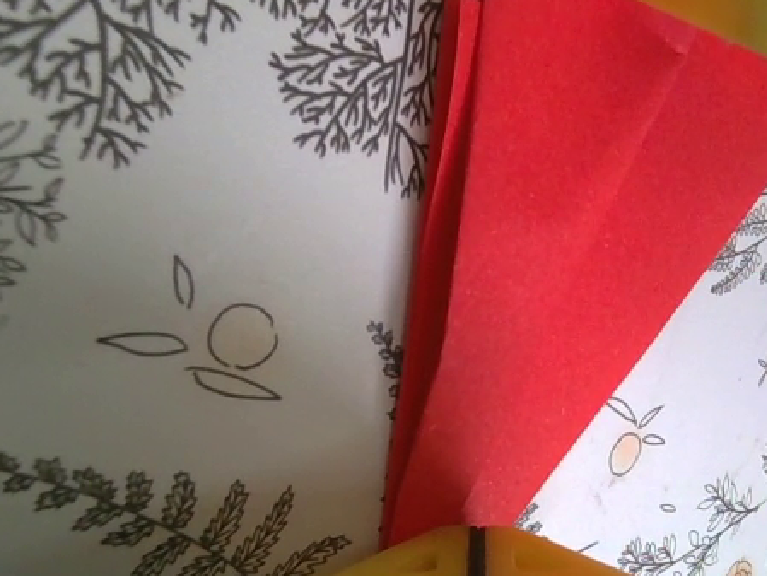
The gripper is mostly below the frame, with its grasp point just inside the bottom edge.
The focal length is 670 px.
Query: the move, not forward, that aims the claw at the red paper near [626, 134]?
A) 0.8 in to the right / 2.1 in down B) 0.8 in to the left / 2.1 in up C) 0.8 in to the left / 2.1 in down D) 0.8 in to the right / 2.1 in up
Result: D
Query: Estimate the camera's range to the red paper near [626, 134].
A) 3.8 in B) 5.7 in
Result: A
